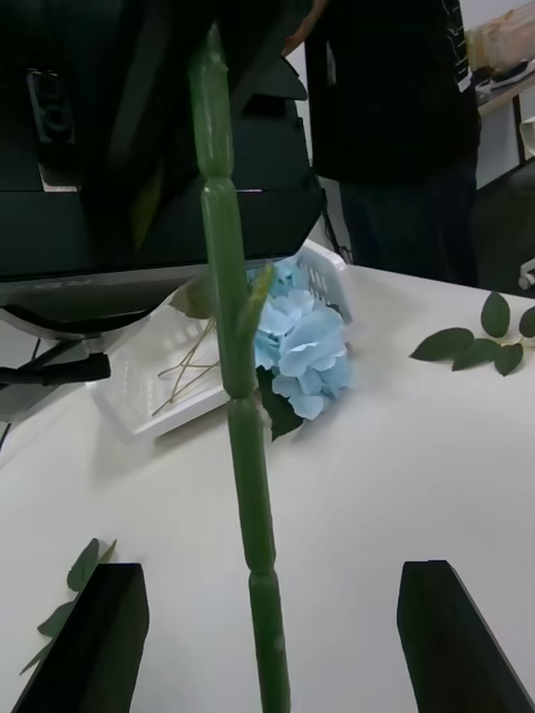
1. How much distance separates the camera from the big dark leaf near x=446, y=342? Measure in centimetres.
51.4 cm
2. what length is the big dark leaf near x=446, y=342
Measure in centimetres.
6.7 cm
